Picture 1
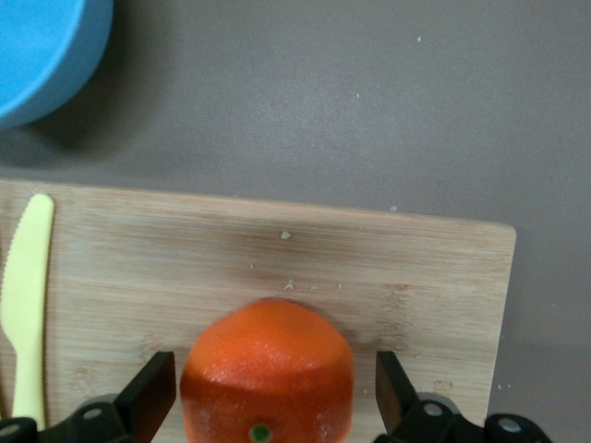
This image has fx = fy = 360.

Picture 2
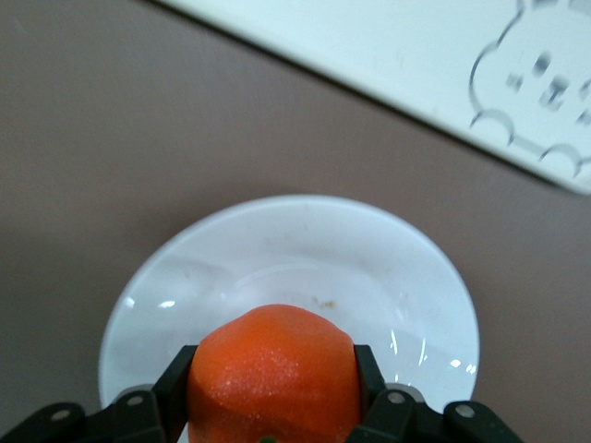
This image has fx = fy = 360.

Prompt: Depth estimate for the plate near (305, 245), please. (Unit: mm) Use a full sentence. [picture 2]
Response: The image puts the plate near (305, 245) at a depth of 203mm.

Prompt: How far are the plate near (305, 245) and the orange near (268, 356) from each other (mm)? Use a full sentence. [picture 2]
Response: The distance separating the plate near (305, 245) and the orange near (268, 356) is roughly 86mm.

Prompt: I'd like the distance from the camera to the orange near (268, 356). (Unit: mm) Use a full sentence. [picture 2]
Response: The estimated depth of the orange near (268, 356) from the camera is 126mm.

